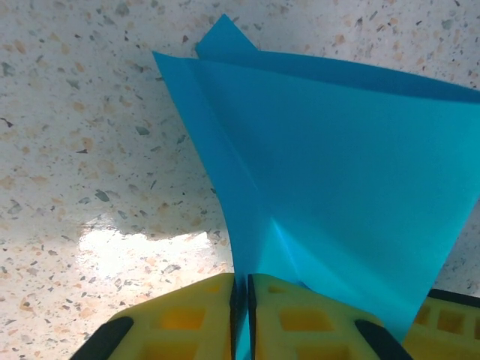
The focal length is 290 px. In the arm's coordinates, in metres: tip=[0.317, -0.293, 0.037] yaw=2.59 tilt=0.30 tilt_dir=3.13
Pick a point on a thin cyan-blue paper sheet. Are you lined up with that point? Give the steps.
Thin cyan-blue paper sheet: at (342, 164)
Spot straight below the gripper: (239, 276)
Offset right in the image ≈ 0.039 m
Offset up in the image ≈ 0.034 m
Image right, in the arm's axes = (cos(yaw), sin(yaw)) = (cos(2.59), sin(2.59)) = (-0.852, 0.524)
Image up, in the arm's axes = (-sin(yaw), cos(yaw)) = (-0.524, -0.852)
Move = offset right × image right + offset up × image up = 0.039 × (-0.852, 0.524) + 0.034 × (-0.524, -0.852) = (-0.051, -0.009) m
Target = tip + move = (0.317, -0.293) + (-0.051, -0.009) = (0.266, -0.302) m
Distance to move = √((-0.051)² + (-0.009)²) = 0.052 m
Lined up (within 0.02 m)? 0.052 ≥ 0.02, so no
